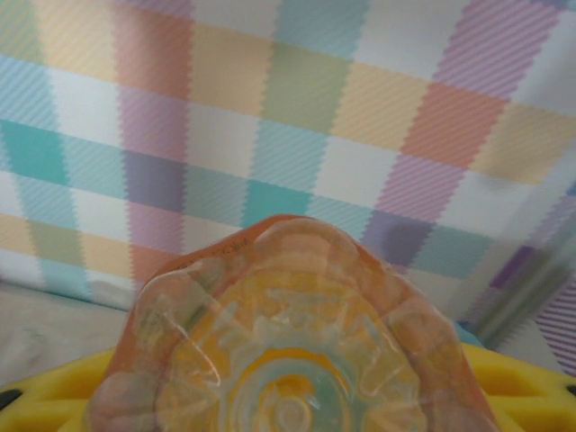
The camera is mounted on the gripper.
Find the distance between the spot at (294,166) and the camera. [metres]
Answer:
~0.458 m.
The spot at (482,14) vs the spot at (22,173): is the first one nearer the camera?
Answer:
Yes.
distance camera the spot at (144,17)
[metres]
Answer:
~0.373 m.
